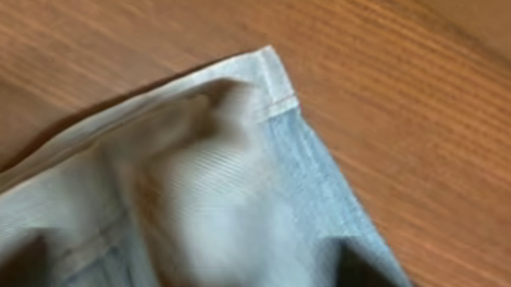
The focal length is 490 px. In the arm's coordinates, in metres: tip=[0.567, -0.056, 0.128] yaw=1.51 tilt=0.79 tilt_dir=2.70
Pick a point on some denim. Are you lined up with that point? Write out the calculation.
Denim: at (56, 196)
Where the gripper would land if lowered straight down: (93, 235)
Offset right in the picture ~ -0.016 m
Offset up in the picture ~ 0.016 m
Picture right, in the arm's axes = (cos(yaw), sin(yaw)) = (cos(1.51), sin(1.51)) = (0.061, 0.998)
Picture up, in the arm's axes = (-sin(yaw), cos(yaw)) = (-0.998, 0.061)
Move = offset right * picture right + offset up * picture up = -0.016 * (0.061, 0.998) + 0.016 * (-0.998, 0.061) = (-0.017, -0.015) m
Goal = tip + move = (0.567, -0.056) + (-0.017, -0.015) = (0.550, -0.071) m
Distance to move = sqrt((-0.017)**2 + (-0.015)**2) = 0.023 m
Lined up (within 0.02 m)? 0.023 >= 0.02, so no
